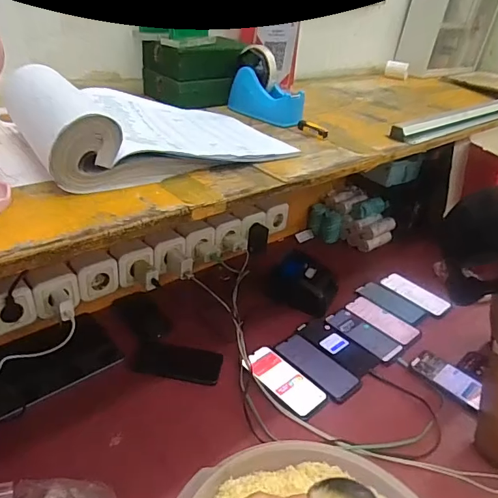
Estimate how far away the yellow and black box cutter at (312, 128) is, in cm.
72.5
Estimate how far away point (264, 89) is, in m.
0.736
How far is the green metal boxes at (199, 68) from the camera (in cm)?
80.3
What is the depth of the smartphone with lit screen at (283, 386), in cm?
81.5
